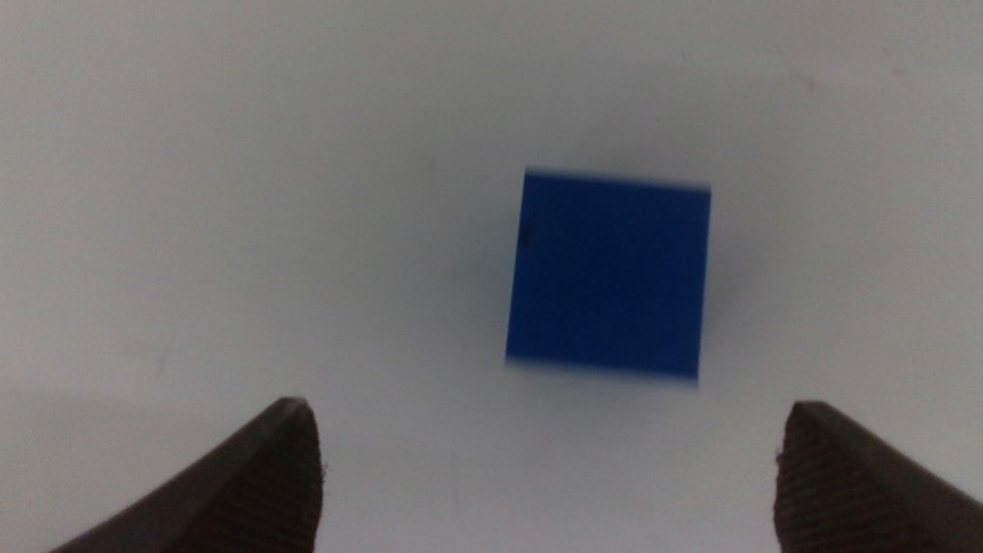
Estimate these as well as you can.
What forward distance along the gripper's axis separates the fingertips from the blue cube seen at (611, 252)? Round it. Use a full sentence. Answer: In the gripper's forward direction, the gap from the tips to the blue cube seen at (611, 252) measures 9cm.
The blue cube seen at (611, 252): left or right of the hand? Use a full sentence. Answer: Aligning the TCP with the blue cube seen at (611, 252) requires a shift to the right.
